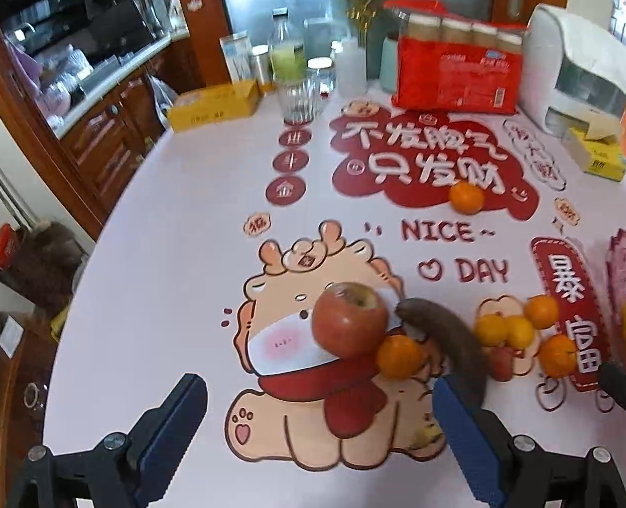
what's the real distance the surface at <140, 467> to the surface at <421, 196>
Around 40.9 cm.
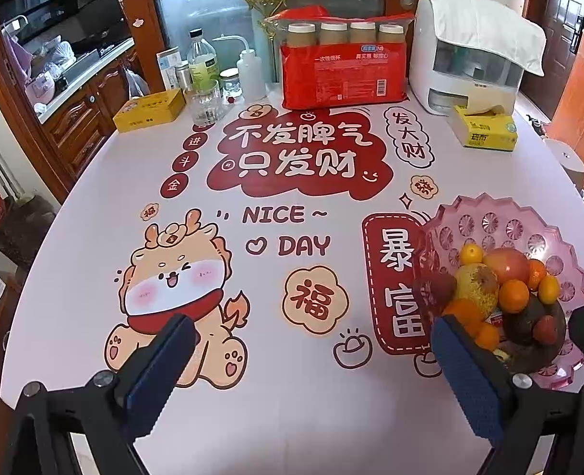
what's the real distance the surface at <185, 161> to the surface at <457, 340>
Around 56.8 cm.
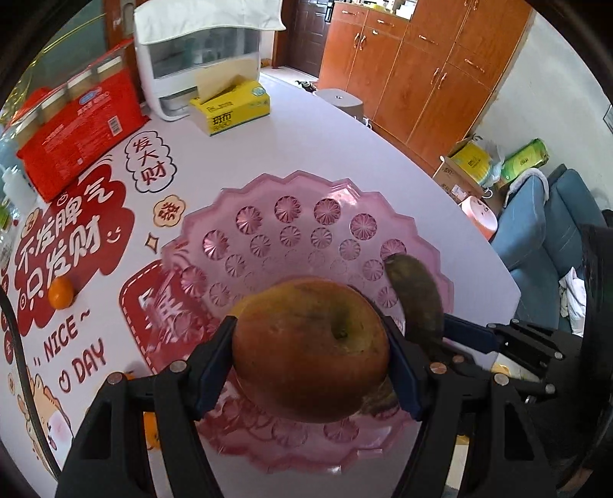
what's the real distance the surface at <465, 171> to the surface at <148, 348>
Around 160.6 cm.
